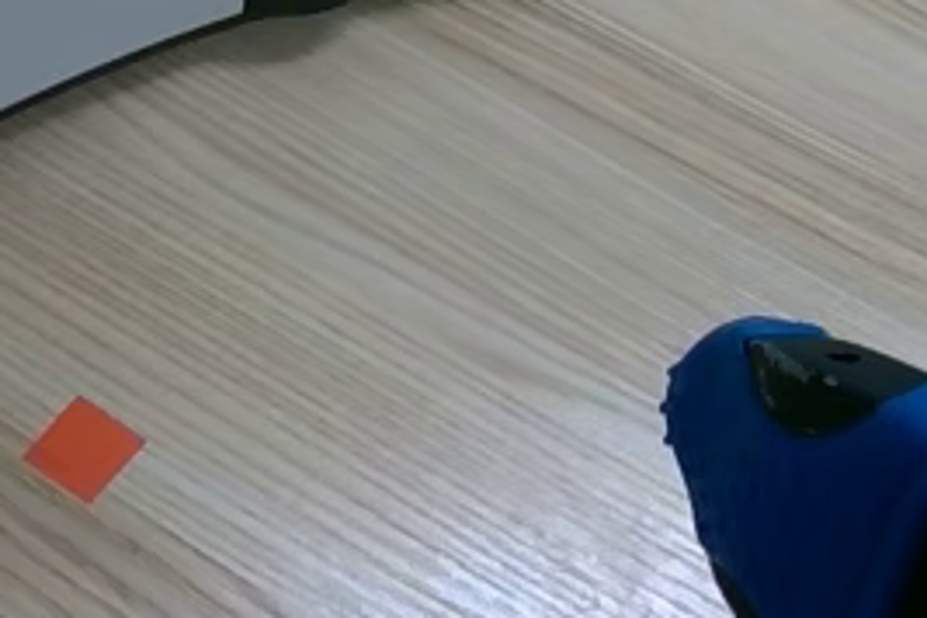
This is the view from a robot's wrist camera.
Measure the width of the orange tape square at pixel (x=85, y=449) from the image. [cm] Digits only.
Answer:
2.0
